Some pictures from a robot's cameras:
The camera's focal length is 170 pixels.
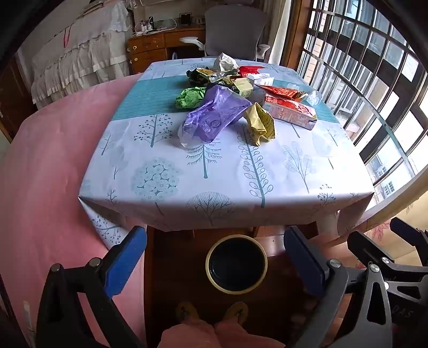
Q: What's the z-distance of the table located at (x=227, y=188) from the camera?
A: 25.6 cm
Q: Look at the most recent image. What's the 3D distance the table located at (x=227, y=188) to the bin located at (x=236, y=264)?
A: 65.4 cm
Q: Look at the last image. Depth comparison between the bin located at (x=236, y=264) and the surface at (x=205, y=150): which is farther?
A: the bin located at (x=236, y=264)
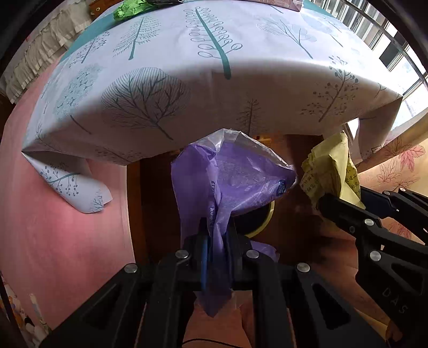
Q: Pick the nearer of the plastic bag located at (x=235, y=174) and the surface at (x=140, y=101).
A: the plastic bag located at (x=235, y=174)
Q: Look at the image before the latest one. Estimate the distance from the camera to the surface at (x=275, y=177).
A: 26.7 cm
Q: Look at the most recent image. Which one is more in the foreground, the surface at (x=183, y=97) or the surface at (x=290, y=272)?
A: the surface at (x=290, y=272)
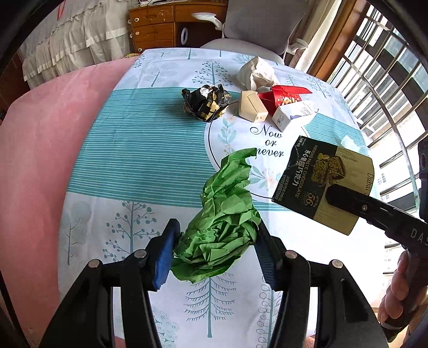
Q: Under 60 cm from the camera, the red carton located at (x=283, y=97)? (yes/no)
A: yes
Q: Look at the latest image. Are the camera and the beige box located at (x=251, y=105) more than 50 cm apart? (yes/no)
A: no
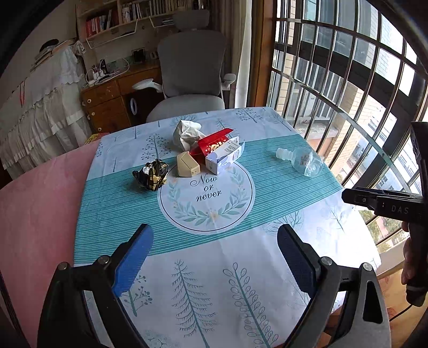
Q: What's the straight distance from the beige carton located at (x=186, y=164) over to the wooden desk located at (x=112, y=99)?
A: 116.0 cm
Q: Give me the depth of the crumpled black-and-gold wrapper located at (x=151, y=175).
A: 29.7 cm
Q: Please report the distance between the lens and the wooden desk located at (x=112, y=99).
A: 100.7 cm
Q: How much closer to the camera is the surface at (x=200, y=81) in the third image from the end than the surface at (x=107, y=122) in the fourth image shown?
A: 101.1 cm
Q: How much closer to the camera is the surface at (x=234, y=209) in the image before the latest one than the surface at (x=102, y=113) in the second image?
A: 3.2 cm
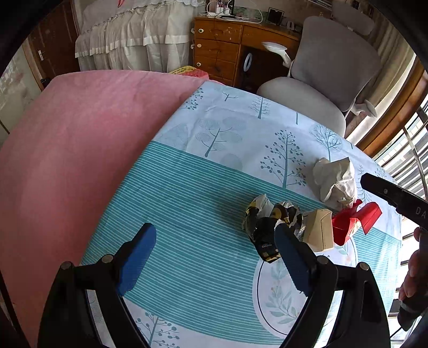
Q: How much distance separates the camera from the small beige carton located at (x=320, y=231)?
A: 17.8 cm
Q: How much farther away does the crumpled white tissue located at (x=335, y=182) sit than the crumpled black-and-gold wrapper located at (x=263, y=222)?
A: 3.0 cm
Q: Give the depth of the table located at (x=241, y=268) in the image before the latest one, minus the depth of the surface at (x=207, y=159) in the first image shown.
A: -4.4 cm
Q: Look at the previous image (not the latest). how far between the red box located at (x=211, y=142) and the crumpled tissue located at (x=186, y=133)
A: 7.0 cm
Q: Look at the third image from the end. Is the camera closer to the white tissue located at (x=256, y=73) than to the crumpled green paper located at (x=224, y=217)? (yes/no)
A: no
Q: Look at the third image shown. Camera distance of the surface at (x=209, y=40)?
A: 93.5 cm
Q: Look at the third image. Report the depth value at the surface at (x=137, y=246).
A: 17.9 cm
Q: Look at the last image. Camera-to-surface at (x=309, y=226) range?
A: 19.4 cm
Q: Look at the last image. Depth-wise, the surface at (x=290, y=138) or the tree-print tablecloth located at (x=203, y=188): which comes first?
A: the tree-print tablecloth located at (x=203, y=188)
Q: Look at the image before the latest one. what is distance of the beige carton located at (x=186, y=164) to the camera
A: 35.0 cm
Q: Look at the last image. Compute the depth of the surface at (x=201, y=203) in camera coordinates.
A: 21.2 cm
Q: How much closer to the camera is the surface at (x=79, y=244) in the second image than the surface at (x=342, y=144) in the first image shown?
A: 6.9 cm
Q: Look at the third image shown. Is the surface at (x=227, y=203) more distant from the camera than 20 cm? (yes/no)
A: no
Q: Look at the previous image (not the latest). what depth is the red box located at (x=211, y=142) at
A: 35.9 cm
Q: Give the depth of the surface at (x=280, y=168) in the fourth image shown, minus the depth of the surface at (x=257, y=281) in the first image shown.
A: -16.2 cm
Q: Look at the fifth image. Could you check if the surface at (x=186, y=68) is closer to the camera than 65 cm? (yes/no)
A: no
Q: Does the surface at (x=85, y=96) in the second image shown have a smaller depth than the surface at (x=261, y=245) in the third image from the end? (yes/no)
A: no
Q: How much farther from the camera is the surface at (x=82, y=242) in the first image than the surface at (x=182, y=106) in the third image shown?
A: 5.2 cm
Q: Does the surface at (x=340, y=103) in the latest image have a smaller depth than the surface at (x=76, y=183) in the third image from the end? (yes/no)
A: no
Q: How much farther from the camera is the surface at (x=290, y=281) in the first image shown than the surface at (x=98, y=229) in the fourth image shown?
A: 45.2 cm
